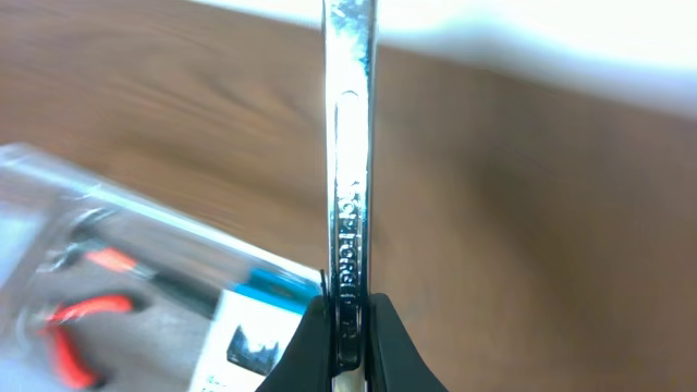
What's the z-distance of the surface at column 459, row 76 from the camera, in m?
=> It's about 0.415m away.
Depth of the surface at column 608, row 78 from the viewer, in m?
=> About 0.409m.
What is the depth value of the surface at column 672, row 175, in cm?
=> I'd say 37.3cm.
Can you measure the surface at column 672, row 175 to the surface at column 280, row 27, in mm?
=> Just about 474mm.
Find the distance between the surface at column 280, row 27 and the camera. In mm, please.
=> The surface at column 280, row 27 sits about 440mm away.
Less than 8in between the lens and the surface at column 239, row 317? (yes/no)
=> No.
